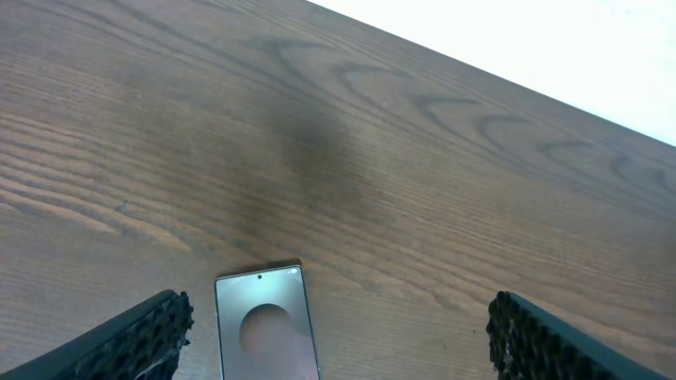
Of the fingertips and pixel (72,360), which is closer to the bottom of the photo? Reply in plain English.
Pixel (72,360) is closer to the bottom edge than the fingertips.
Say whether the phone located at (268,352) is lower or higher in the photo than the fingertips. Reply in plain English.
In the photo, the phone located at (268,352) appears lower than the fingertips.
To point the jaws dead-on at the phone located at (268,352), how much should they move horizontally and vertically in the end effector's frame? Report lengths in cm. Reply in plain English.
5.9 cm to the left and 17.2 cm down, then it's aligned.
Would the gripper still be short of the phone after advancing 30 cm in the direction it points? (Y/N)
N
